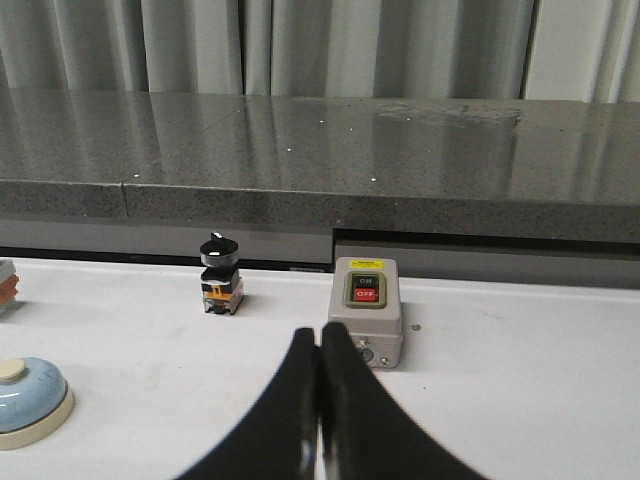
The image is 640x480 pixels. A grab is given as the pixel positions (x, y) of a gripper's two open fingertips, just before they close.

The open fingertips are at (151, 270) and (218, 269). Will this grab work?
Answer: No

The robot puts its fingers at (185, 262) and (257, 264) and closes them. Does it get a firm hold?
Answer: Yes

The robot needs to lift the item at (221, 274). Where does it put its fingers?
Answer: [[190, 266], [249, 266]]

